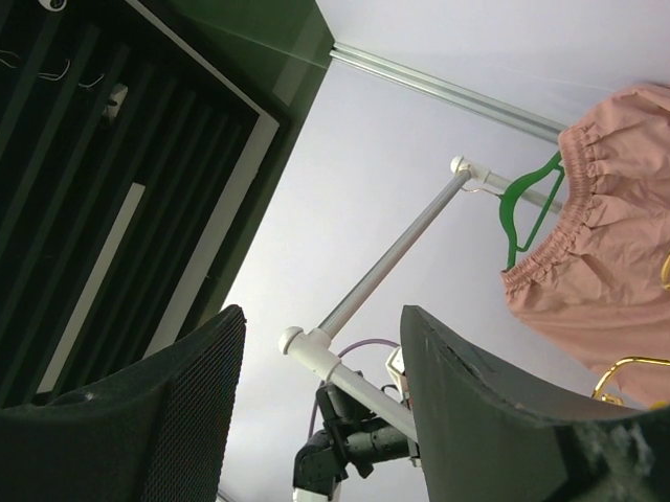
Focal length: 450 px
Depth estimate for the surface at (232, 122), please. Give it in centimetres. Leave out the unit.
254.1
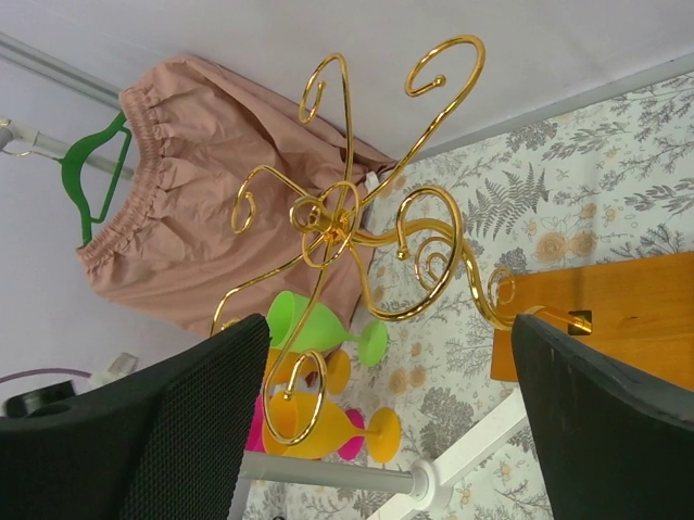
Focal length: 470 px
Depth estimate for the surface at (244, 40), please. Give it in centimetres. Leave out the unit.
64.3
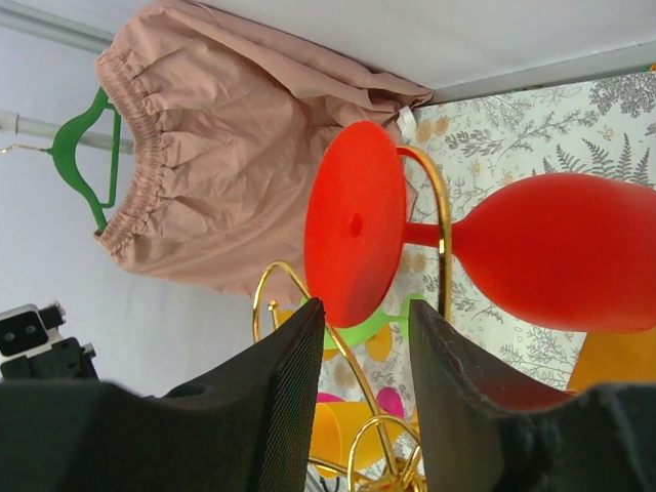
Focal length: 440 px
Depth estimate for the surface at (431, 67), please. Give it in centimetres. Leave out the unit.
58.1
